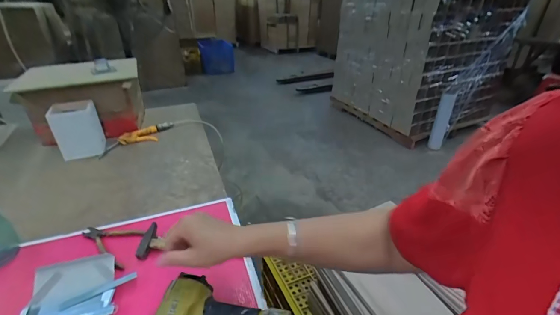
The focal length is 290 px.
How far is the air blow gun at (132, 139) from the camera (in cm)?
98.1
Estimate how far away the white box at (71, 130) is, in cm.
90.2
